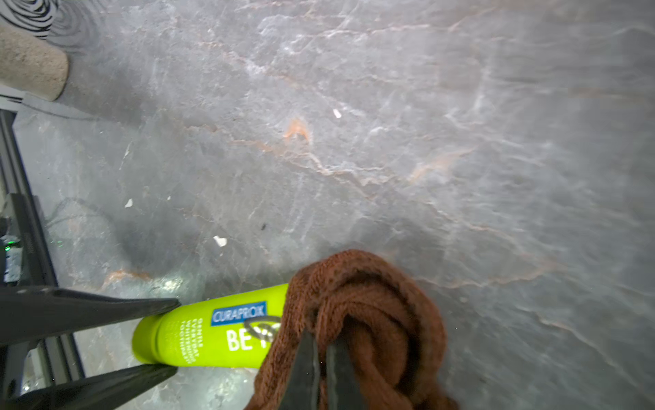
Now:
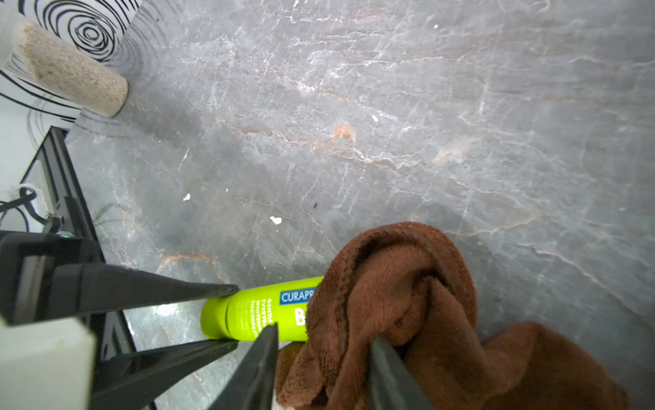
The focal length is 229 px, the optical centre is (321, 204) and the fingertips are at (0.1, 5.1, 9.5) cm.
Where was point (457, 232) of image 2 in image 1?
[434, 281]
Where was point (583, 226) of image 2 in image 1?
[613, 292]
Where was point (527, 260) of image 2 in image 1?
[527, 331]
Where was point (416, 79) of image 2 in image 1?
[392, 58]
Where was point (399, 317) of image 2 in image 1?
out of view
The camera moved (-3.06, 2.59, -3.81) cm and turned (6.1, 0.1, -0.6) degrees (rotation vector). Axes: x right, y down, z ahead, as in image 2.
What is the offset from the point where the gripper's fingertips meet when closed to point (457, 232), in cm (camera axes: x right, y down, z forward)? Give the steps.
Match in image 1: (434, 281)
Lens distortion: small
Without the rotation = (434, 281) rotated by (-6.1, -0.1, 0.6) degrees = (437, 310)
Shift in y = 310 - 232 = 78 px
Pixels from centre = 310 - 204 = 106 px
Depth = (focal length · move down - pixels from centre · move ahead) / shift = (229 · 2.59 - 106 · (-3.81)) / 78 = (593.11 - (-403.86)) / 78 = 996.97 / 78 = 12.8 cm
Right of the camera = (x - centre x) · depth / focal length = (457 - 321) · 12.8 / 229 = 7.6 cm
Down from the camera = (y - centre y) · depth / focal length = (232 - 204) · 12.8 / 229 = 1.6 cm
From the fingertips = (right, down, depth) - fingertips = (7.6, 1.6, 12.8) - (0.1, 5.1, 9.5) = (7.5, -3.5, 3.3) cm
If I closed now, would that point be between the fingertips? no
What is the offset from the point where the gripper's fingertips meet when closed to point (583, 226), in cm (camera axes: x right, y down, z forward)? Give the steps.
Match in image 1: (613, 292)
Lens distortion: small
Without the rotation = (613, 292) rotated by (-6.1, -0.1, 0.6) degrees = (625, 324)
Shift in y = 324 - 226 = 98 px
Pixels from centre = 324 - 204 = 120 px
Depth = (focal length · move down - pixels from centre · move ahead) / shift = (229 · 2.59 - 120 · (-3.81)) / 98 = (593.11 - (-457.2)) / 98 = 1050.31 / 98 = 10.7 cm
Right of the camera = (x - centre x) · depth / focal length = (583 - 321) · 10.7 / 229 = 12.2 cm
Down from the camera = (y - centre y) · depth / focal length = (226 - 204) · 10.7 / 229 = 1.0 cm
From the fingertips = (right, down, depth) - fingertips = (12.2, 1.0, 10.7) - (0.1, 5.1, 9.5) = (12.1, -4.1, 1.2) cm
If I closed now, would that point be between the fingertips? no
